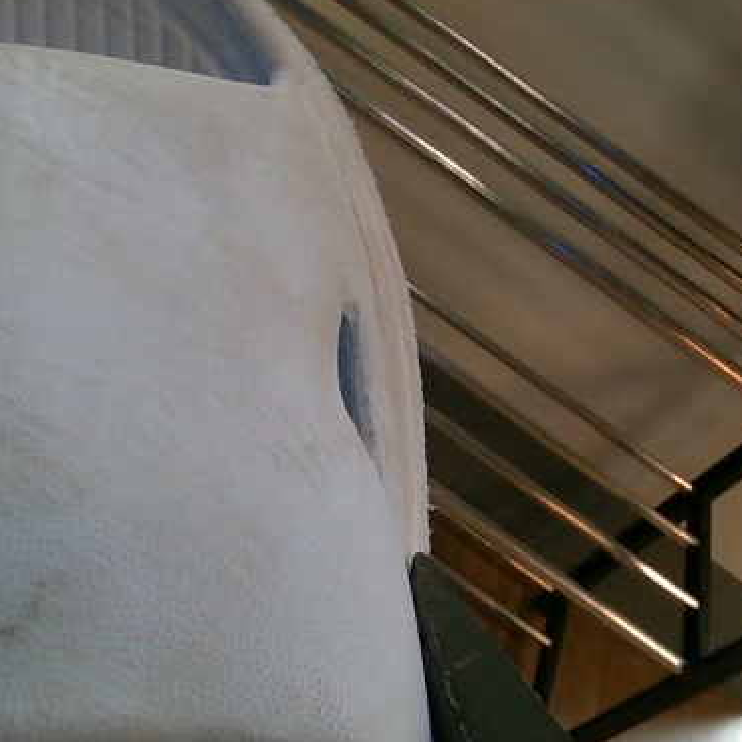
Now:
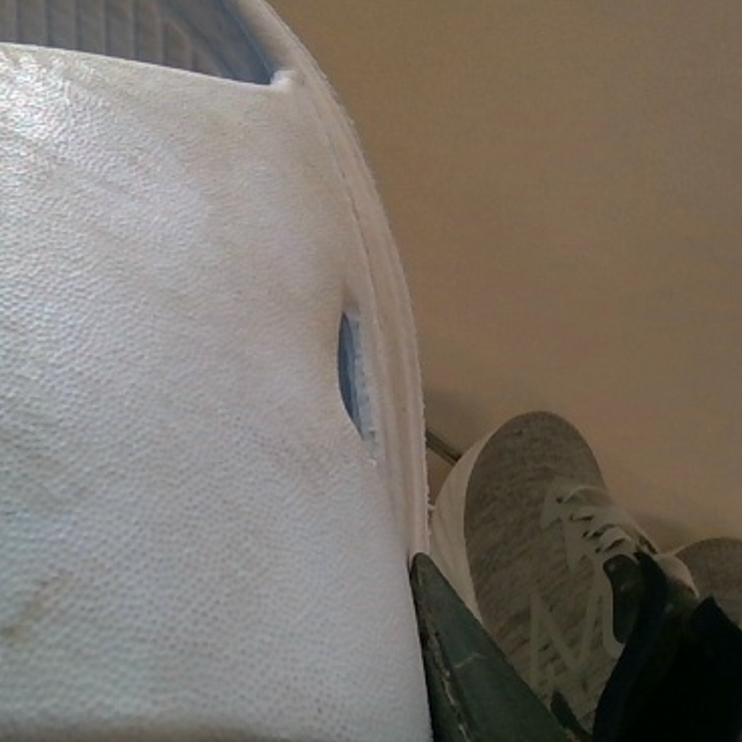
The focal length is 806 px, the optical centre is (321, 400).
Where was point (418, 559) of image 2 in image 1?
on the gripper
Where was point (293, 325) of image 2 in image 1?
moved
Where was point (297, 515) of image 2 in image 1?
moved
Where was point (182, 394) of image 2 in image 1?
moved
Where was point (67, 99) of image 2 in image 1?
moved
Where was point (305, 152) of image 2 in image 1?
moved
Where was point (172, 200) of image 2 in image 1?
moved
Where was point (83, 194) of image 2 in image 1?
moved
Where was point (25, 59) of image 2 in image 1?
moved
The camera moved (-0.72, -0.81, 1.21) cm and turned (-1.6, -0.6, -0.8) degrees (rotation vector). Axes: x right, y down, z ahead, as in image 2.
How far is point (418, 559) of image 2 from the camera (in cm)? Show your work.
In image 1: it moves with the camera, so can't triangulate
Estimated depth ≈ 9.0 cm
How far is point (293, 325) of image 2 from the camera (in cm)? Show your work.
In image 1: it moved, so can't triangulate
Estimated depth ≈ 7.7 cm
